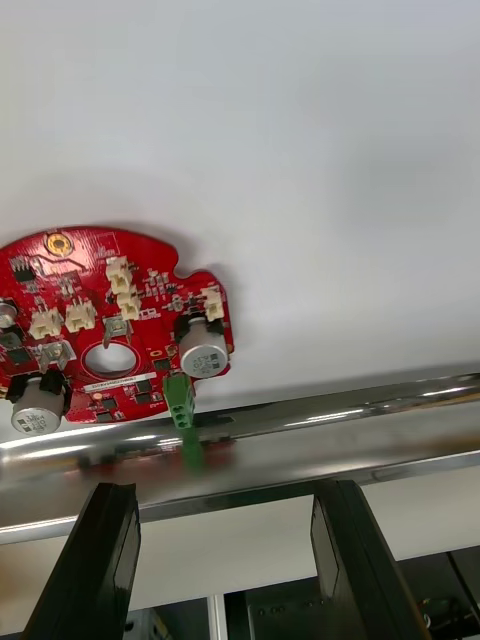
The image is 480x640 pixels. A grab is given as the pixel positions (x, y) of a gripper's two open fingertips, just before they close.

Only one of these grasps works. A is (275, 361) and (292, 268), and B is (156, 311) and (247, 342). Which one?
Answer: B

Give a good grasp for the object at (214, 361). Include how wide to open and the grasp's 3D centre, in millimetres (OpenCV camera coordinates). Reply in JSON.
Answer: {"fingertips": [[141, 333], [253, 319]], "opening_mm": 38, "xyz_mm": [-11, 5, 134]}

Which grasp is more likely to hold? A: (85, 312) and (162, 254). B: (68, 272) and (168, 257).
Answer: B

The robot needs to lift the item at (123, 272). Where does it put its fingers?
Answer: [[55, 280], [187, 269]]

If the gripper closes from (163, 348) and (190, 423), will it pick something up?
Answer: No

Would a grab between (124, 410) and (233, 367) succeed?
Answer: Yes

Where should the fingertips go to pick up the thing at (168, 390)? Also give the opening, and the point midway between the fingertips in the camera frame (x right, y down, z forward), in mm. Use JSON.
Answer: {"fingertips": [[143, 404], [219, 381]], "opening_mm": 32, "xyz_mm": [-19, 33, 155]}

